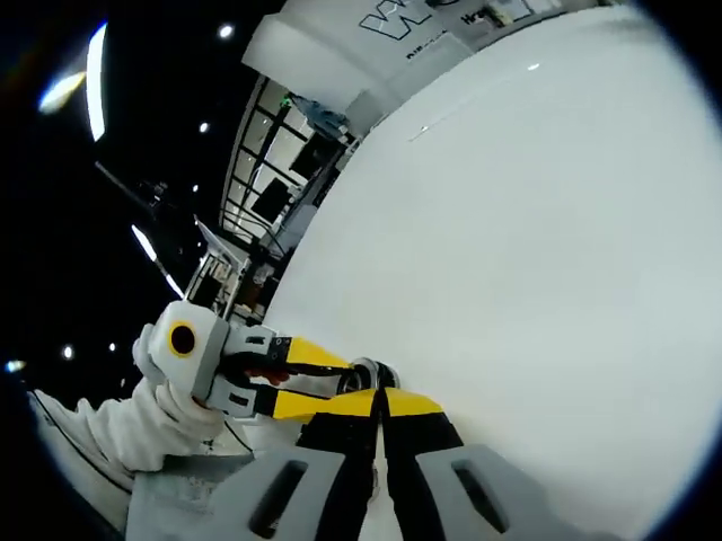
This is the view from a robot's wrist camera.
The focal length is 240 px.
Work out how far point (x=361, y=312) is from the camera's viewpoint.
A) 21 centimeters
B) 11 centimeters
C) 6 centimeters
A)
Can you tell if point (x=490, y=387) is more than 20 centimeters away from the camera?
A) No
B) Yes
A)
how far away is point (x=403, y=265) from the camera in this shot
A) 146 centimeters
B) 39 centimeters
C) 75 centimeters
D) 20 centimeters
D)
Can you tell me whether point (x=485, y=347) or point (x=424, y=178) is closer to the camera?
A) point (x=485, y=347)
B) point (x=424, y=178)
A)
